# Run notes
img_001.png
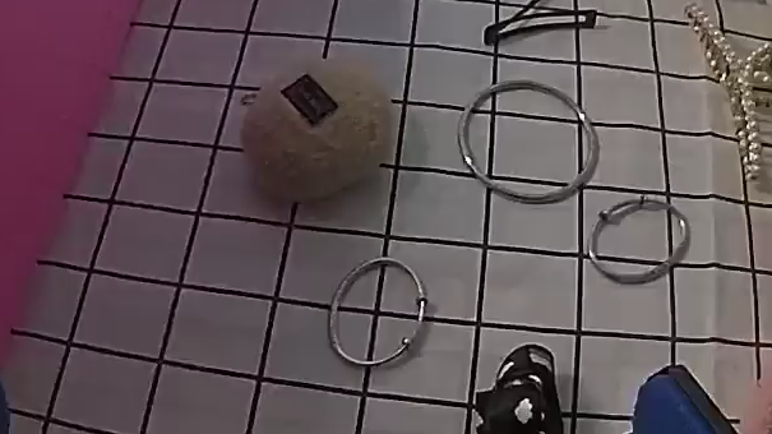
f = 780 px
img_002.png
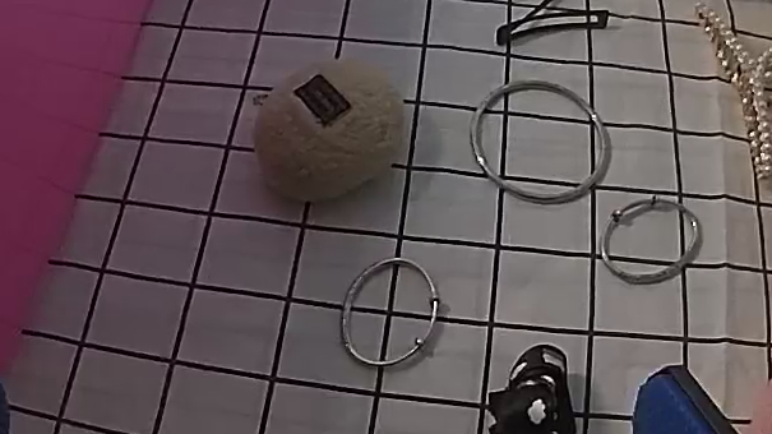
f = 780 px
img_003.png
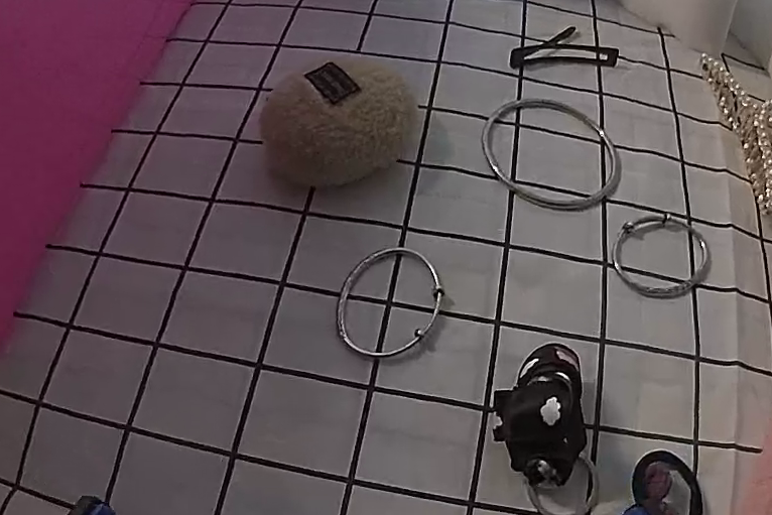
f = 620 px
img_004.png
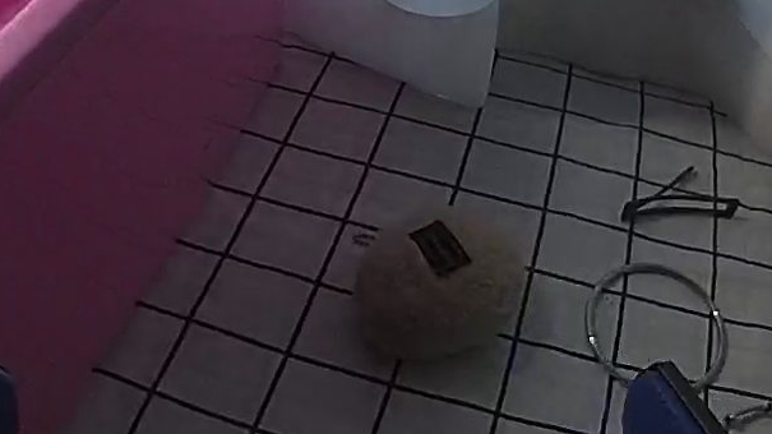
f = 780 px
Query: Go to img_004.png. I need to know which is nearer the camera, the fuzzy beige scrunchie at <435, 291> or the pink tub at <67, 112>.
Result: pink tub
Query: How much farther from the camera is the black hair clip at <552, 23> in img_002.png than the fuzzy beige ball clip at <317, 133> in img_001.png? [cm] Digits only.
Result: 7.0
